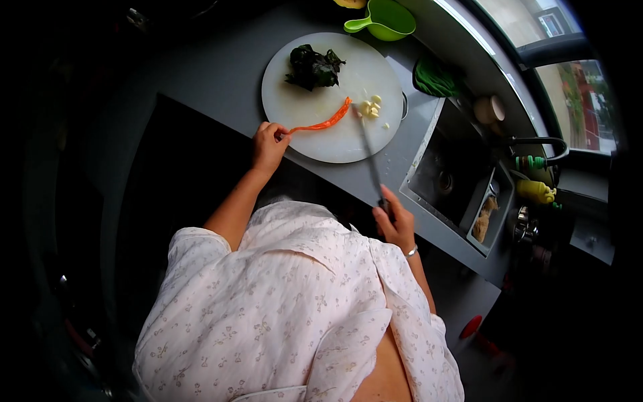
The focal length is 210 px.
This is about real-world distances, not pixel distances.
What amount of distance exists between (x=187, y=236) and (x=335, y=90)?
448 millimetres

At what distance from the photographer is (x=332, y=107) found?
0.467m

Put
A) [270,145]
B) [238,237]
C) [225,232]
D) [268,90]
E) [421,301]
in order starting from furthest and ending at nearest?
[268,90]
[270,145]
[238,237]
[225,232]
[421,301]

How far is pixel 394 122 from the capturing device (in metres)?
0.499

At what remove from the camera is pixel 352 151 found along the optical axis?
1.640 ft

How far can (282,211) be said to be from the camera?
485mm

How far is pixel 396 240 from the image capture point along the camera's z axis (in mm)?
365

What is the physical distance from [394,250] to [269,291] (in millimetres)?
238

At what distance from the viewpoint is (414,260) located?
375 millimetres

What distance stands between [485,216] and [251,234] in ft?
3.116

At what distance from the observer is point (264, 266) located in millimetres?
192

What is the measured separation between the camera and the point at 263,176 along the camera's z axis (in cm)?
39.7

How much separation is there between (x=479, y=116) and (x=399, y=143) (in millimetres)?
401

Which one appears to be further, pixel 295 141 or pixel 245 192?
pixel 295 141

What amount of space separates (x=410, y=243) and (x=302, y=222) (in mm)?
219

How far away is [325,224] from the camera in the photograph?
35.3 cm

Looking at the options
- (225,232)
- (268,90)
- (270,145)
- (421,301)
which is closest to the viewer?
(421,301)

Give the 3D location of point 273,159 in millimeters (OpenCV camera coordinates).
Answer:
(-79, -78, 410)

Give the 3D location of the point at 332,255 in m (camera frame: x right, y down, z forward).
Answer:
(0.022, 0.063, 0.218)

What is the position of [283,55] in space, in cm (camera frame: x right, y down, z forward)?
(-7.6, -36.9, 43.9)

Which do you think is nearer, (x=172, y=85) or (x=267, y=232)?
(x=267, y=232)

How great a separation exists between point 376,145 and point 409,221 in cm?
23.2

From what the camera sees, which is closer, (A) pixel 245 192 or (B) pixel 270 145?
(A) pixel 245 192
